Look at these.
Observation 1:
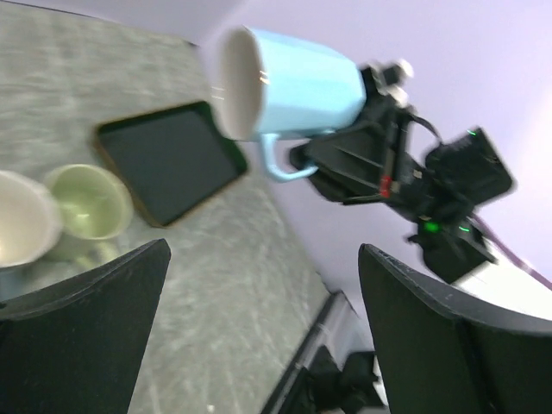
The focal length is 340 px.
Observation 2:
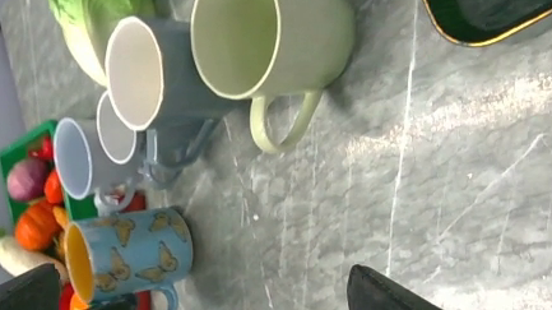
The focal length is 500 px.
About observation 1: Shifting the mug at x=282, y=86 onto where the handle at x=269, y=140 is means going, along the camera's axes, 0.01 meters left, 0.03 meters down and 0.02 meters forward.
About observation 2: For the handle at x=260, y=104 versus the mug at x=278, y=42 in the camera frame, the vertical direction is down.
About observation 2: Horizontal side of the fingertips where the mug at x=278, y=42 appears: right
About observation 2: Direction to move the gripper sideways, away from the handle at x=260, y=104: left.
